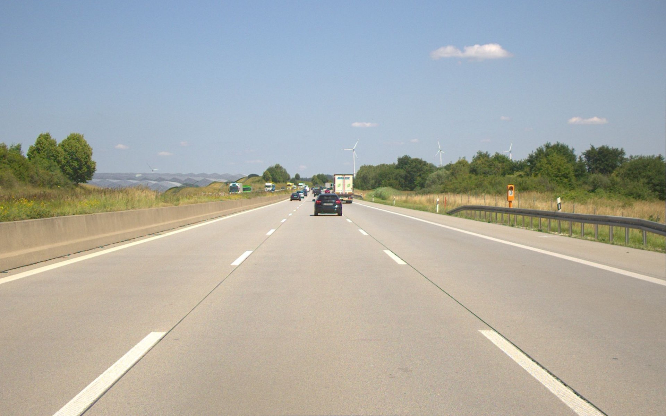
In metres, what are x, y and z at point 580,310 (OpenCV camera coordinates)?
(3.17, 1.35, 15.08)

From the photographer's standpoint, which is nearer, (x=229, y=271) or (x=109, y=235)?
(x=229, y=271)

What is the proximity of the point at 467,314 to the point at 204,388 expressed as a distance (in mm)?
6072

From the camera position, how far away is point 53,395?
875 centimetres

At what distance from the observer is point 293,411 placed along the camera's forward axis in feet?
26.9

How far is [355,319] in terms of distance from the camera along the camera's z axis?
14.0m

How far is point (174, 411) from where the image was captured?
8219 mm

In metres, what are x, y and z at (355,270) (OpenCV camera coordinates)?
(0.47, 1.24, 22.38)

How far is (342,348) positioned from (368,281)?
8.37 meters

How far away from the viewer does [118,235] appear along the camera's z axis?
3367cm

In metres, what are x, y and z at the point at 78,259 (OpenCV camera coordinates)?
(-5.40, 1.19, 25.49)

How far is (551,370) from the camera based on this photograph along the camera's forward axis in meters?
10.1

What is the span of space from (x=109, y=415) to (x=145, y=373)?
1.75 m

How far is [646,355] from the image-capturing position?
11.1 metres

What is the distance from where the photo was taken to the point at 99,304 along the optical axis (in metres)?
15.7

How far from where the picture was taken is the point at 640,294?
57.1ft

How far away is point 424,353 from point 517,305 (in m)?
4.92

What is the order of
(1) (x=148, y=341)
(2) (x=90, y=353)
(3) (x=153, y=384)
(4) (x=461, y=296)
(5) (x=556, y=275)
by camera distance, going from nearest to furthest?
1. (3) (x=153, y=384)
2. (2) (x=90, y=353)
3. (1) (x=148, y=341)
4. (4) (x=461, y=296)
5. (5) (x=556, y=275)

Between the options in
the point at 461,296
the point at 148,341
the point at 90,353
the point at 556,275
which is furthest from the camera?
the point at 556,275

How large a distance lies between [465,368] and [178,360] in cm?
254

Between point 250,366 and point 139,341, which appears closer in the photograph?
point 250,366

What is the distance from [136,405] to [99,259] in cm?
1717

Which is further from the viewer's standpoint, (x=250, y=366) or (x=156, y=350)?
(x=156, y=350)
